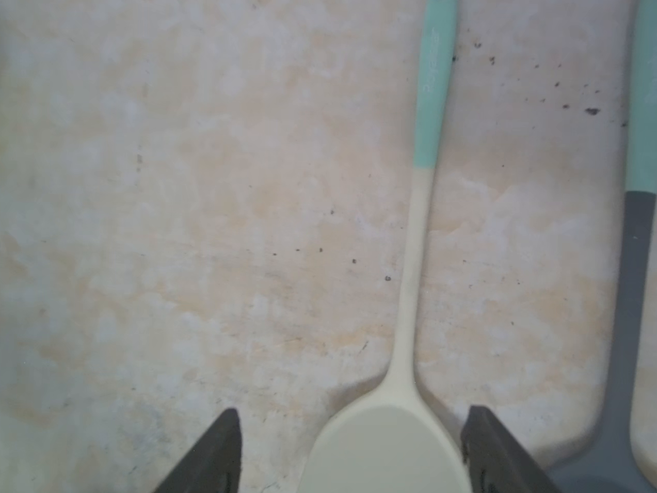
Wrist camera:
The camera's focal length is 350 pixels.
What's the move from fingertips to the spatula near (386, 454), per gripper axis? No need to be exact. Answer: Right: 0.02 meters / down: 0.11 meters / forward: 0.06 meters.
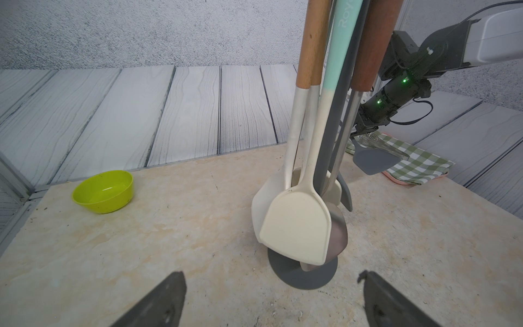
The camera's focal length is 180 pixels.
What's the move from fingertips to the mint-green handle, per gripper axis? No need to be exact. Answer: Right: 0.06 meters / up: 0.10 meters / forward: 0.12 meters.
